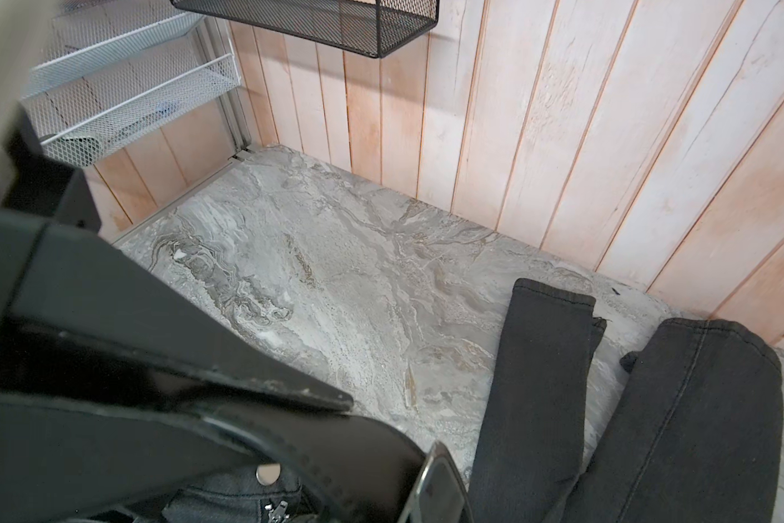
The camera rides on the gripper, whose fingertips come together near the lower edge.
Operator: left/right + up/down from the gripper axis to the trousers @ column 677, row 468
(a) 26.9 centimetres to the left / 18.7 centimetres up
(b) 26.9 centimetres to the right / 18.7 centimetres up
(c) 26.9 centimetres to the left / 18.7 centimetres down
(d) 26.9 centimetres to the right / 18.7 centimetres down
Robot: (d) 26.9 centimetres to the right / 18.7 centimetres down
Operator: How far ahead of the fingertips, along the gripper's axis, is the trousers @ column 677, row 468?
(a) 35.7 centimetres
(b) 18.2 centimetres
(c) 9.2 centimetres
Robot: (b) 18.2 centimetres
